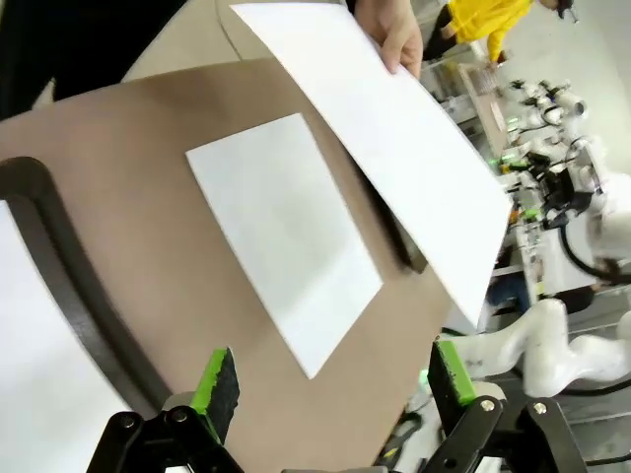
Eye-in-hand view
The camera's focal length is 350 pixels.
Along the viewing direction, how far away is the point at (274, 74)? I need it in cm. The range from the camera to the point at (274, 74) is 47.8 centimetres.
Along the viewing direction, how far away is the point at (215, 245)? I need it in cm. The range from the camera to the point at (215, 245) is 35.3 centimetres.
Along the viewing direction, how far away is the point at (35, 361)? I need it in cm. The range from the camera to the point at (35, 361) is 19.8 centimetres.
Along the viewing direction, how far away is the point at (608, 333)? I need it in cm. The range from the camera to the point at (608, 333) is 285.7 centimetres.
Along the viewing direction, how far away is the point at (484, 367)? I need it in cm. The range from the camera to the point at (484, 367) is 81.7 centimetres.
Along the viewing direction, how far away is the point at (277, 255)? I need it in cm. The range from the camera to the point at (277, 255) is 41.6 centimetres.
